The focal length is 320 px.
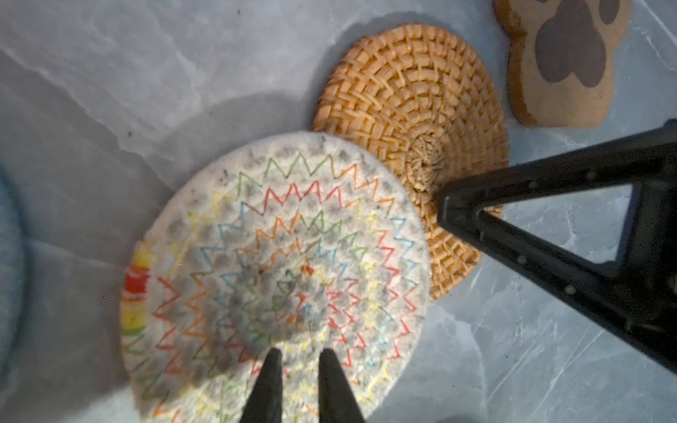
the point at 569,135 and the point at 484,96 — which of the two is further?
the point at 569,135

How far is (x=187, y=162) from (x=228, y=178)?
0.59 inches

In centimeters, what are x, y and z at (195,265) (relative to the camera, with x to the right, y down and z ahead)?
(-4.1, 1.4, 8.8)

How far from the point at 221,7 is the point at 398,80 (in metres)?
0.068

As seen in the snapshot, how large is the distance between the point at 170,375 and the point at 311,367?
45mm

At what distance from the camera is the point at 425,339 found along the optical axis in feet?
0.516

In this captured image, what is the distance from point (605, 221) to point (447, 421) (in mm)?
164

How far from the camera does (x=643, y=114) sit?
0.247 metres

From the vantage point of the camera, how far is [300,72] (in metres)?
0.106

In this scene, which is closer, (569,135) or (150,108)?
(150,108)

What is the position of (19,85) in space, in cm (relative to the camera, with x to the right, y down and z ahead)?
(-7.8, -2.8, 6.8)

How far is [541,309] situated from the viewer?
20.7 cm

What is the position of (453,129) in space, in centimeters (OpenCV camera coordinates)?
(4.8, -3.3, 14.3)

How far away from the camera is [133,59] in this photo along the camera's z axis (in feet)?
0.260

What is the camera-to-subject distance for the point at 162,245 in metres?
0.083

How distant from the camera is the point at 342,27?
4.45 inches

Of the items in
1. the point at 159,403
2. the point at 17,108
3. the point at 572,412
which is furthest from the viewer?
the point at 572,412

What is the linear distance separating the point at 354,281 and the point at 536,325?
0.146 meters

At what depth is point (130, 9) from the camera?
0.253 ft

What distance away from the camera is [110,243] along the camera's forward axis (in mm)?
83

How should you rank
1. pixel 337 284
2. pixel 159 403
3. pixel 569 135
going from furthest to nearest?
pixel 569 135
pixel 337 284
pixel 159 403

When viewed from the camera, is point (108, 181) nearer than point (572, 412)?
Yes
